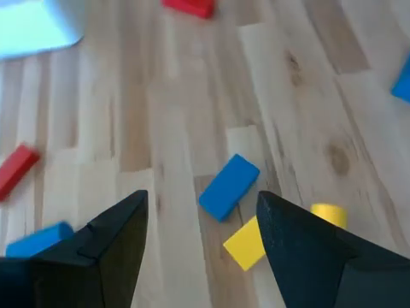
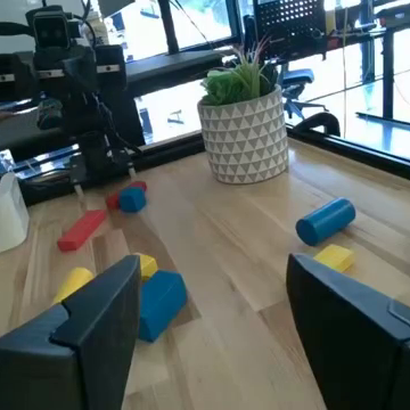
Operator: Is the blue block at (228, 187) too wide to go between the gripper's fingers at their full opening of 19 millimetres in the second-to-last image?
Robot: yes
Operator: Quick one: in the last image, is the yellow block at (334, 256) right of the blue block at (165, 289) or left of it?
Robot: right
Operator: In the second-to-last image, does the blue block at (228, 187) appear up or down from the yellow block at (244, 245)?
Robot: up
